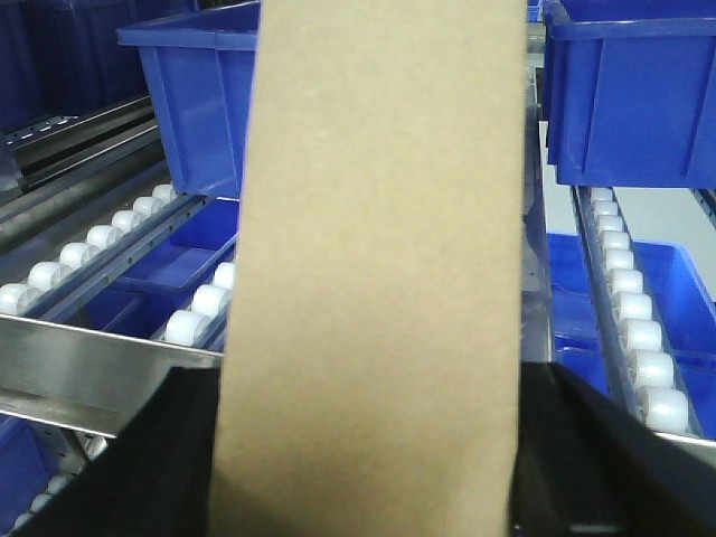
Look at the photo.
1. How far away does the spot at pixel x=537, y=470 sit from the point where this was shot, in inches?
Depth: 3.2 inches.
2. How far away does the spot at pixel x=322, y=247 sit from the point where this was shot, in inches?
Depth: 3.4 inches.
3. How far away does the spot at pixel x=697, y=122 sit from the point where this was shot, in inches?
Depth: 21.7 inches.
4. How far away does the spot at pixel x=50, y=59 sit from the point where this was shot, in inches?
Depth: 31.9 inches.
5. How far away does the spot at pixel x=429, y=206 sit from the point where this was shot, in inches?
Depth: 3.4 inches.
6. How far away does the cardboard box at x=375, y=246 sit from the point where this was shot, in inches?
Depth: 3.4 inches.
